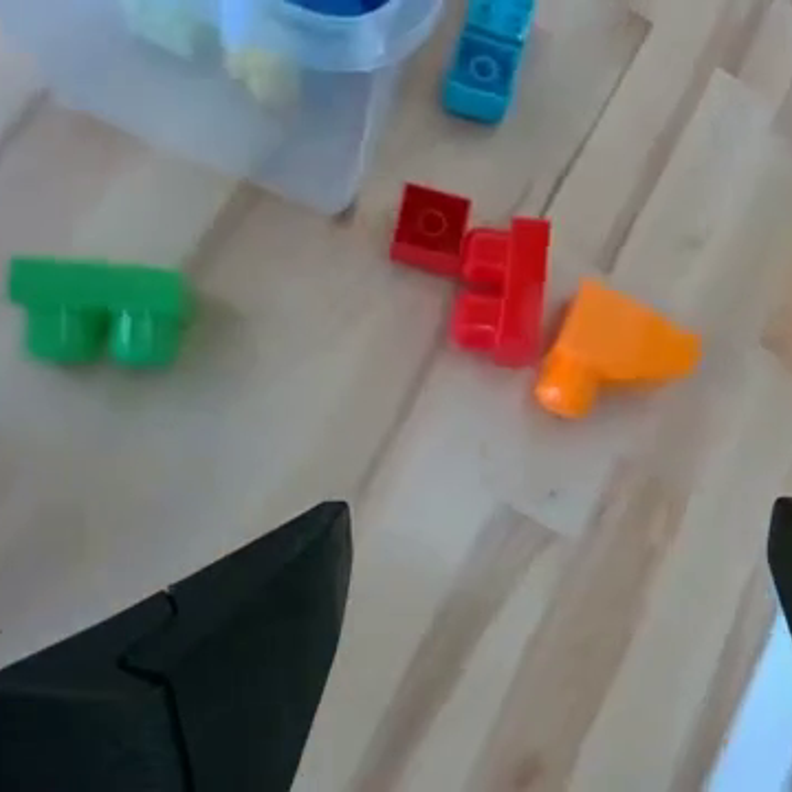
the orange block located at (606,350) camera range (cm): 32.3
estimated width of the green block located at (100,309) (cm): 4.2
